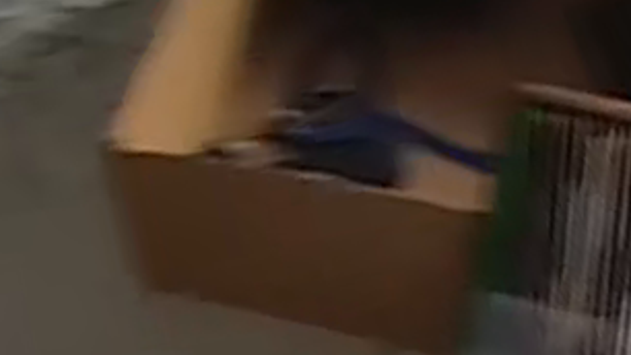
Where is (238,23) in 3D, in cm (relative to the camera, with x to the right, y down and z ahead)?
(-3.6, -7.1, 67.7)

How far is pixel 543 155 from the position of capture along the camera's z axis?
52.7 cm

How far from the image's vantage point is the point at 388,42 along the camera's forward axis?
28.97 inches

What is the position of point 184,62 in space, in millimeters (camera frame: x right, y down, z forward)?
(-57, -50, 640)

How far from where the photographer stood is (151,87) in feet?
2.027

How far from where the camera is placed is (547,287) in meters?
0.548

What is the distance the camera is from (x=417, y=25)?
0.739 metres

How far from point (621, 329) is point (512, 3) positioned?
0.797ft

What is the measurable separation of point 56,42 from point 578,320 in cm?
34.4

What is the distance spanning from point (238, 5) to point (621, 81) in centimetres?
20.5

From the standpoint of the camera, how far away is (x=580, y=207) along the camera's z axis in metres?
0.531

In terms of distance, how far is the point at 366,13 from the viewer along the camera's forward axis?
73.2 centimetres

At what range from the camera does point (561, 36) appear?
0.745m

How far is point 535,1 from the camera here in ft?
2.433

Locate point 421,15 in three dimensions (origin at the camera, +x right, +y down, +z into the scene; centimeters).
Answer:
(5.4, -8.2, 73.8)
